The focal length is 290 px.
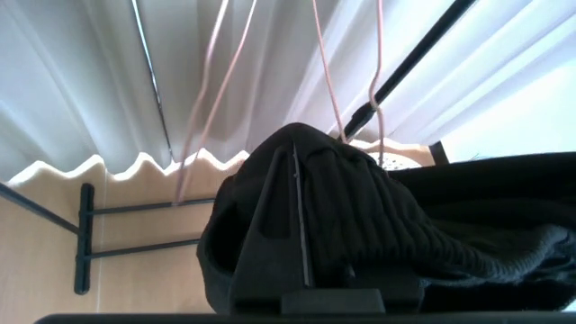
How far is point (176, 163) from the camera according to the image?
1.201 metres

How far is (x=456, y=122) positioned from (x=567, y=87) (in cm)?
33.2

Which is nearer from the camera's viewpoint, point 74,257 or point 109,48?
point 109,48

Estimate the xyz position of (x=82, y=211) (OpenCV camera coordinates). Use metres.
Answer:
(-0.767, 0.181, 1.096)

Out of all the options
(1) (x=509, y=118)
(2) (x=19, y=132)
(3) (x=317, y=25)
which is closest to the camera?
(3) (x=317, y=25)

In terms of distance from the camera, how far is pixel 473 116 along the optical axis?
3.596 ft

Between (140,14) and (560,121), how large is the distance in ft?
4.839

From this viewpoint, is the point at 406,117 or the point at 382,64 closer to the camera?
the point at 382,64

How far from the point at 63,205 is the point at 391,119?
128.5 cm

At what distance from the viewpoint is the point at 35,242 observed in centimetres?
103.6

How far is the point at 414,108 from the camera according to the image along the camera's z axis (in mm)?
1021

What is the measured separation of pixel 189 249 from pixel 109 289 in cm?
29.5

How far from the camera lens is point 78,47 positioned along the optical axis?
64.6cm

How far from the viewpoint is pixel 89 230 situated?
1.082m

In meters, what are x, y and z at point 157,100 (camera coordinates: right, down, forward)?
(-0.366, -0.181, 0.838)

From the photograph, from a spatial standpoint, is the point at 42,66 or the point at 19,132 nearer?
the point at 42,66

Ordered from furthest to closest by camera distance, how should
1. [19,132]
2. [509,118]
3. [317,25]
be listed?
[509,118] → [19,132] → [317,25]

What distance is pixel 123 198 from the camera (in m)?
1.169

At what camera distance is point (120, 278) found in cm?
105.0

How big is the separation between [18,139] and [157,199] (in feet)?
1.600

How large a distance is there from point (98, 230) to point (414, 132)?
1291mm

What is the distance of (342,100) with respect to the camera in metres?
0.947

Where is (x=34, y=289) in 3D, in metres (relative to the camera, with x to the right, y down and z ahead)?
(-0.847, 0.427, 0.979)
